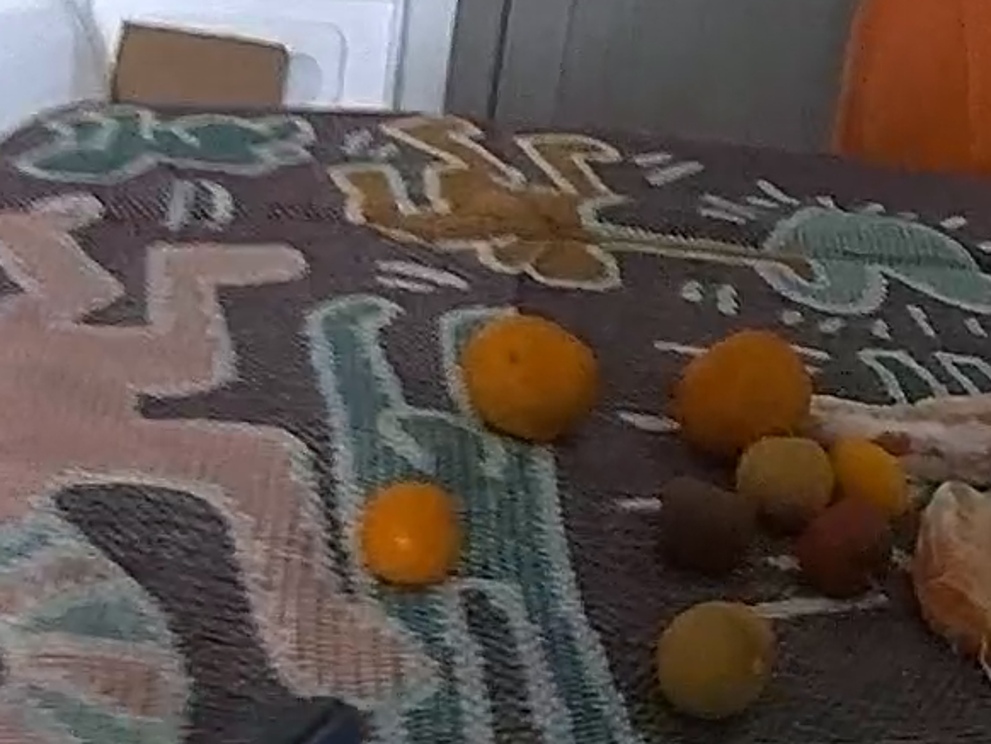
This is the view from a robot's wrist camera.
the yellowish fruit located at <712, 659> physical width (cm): 2.5
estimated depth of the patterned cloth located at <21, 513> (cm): 28.4
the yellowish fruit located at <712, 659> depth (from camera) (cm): 27.1
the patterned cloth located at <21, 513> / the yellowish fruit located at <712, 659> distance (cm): 17.3
